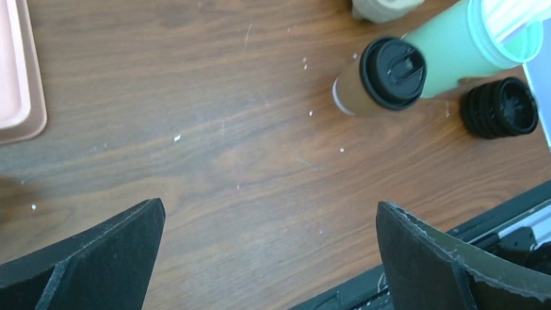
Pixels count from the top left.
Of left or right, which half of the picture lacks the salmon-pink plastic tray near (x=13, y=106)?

right

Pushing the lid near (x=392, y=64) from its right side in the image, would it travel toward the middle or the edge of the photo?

the middle

